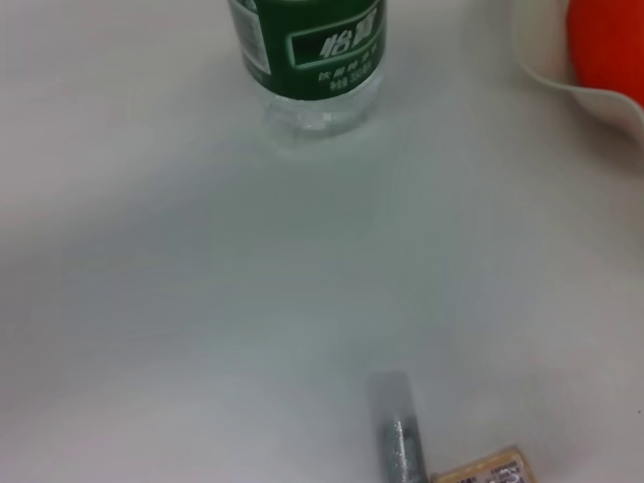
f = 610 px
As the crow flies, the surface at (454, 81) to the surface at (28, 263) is twenty centimetres.
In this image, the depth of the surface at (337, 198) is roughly twenty-six centimetres.
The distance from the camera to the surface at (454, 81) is twenty-eight centimetres.
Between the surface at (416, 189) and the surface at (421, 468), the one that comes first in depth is the surface at (421, 468).
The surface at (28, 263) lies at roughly twenty-five centimetres from the camera.
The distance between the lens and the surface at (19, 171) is twenty-seven centimetres.
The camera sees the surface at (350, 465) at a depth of twenty-two centimetres.
